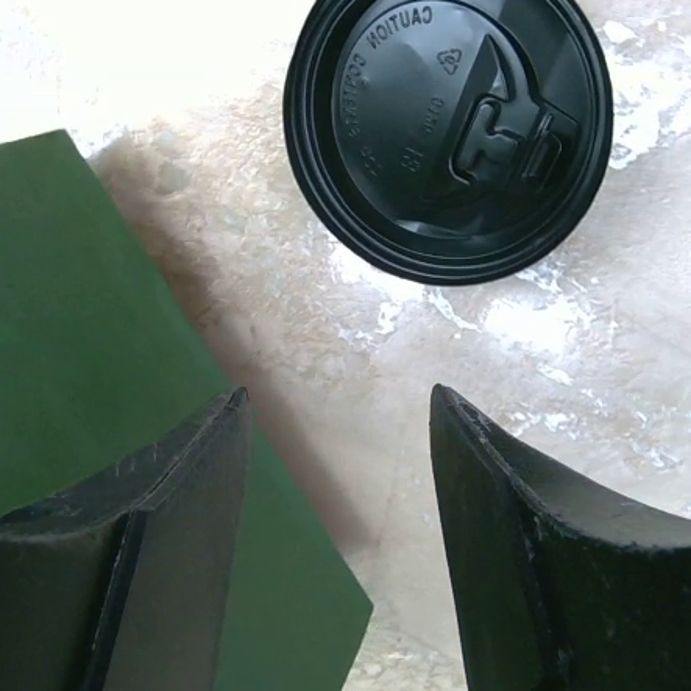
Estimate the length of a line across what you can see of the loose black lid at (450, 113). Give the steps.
True span: about 9.3 cm
Edges: (283, 113), (612, 113)
Apparent span = 612 - 283 = 329 px
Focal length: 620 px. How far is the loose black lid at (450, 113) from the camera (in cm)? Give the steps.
Depth = focal length * true span / apparent span = 620 * 9.3 / 329 = 17.5 cm
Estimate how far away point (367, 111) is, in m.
0.183
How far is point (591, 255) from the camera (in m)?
0.202
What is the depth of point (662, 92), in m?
0.180
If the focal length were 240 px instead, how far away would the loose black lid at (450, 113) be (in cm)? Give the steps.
Depth = focal length * true span / apparent span = 240 * 9.3 / 329 = 6.8 cm
